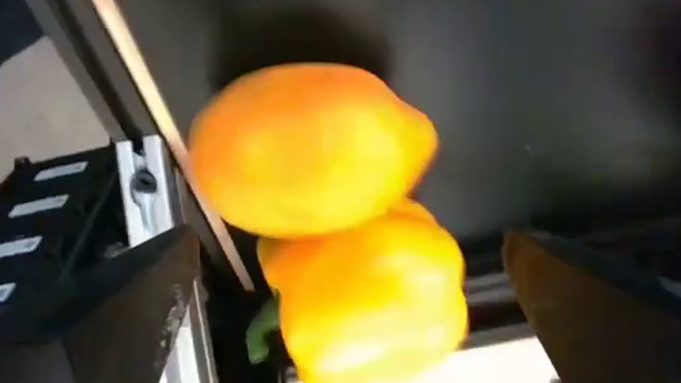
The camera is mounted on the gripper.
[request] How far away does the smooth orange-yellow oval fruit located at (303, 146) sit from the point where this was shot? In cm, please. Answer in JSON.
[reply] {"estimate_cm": 12.4}
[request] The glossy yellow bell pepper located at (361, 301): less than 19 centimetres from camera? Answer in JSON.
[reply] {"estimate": true}
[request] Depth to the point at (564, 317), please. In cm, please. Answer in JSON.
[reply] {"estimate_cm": 9.0}
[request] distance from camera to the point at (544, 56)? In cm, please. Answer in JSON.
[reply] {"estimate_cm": 16.0}
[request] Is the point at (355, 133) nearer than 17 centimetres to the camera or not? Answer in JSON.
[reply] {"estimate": true}
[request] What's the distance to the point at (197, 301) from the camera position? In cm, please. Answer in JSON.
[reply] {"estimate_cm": 16.7}
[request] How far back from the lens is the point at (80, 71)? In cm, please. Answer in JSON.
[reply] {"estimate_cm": 15.1}
